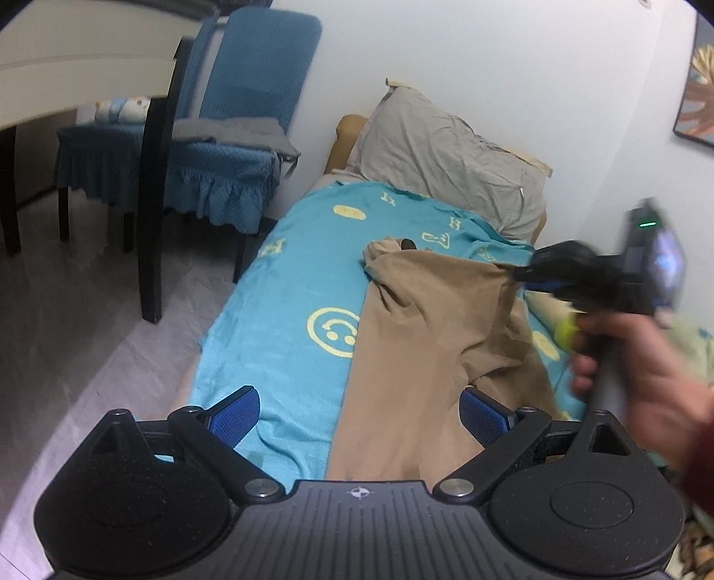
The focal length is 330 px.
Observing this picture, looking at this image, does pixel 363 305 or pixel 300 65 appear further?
pixel 300 65

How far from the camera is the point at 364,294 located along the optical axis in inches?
17.38

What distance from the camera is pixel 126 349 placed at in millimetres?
689

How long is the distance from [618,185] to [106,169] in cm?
195.8

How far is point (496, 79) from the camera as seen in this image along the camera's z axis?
985 mm

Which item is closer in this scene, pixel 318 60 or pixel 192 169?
pixel 192 169

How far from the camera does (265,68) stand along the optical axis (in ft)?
3.215

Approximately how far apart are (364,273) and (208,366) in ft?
0.930

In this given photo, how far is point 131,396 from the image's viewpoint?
1.979 ft

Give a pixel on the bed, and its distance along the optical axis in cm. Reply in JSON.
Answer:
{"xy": [286, 312], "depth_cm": 36.1}

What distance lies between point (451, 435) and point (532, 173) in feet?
3.686

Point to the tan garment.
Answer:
[415, 339]

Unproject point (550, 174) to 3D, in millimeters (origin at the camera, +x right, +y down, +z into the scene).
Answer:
(747, -542, 1084)

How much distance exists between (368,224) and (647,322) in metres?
0.559

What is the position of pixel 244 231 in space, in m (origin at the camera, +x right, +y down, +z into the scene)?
(-0.349, -0.239, 0.941)

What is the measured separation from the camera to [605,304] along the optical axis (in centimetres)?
18.8

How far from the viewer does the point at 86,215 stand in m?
1.029

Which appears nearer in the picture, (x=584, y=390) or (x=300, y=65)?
(x=584, y=390)

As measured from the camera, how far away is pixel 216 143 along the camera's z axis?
2.560 feet
